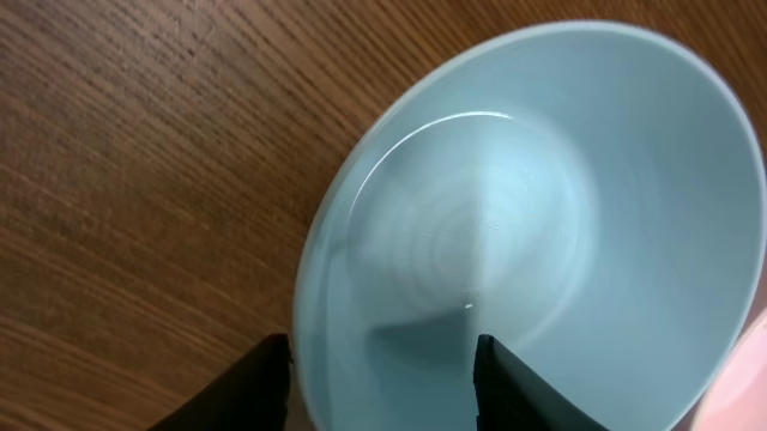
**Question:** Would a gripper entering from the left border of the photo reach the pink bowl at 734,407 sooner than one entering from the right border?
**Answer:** no

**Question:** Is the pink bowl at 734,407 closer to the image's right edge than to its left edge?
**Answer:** yes

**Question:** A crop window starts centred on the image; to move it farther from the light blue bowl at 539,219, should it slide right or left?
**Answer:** left

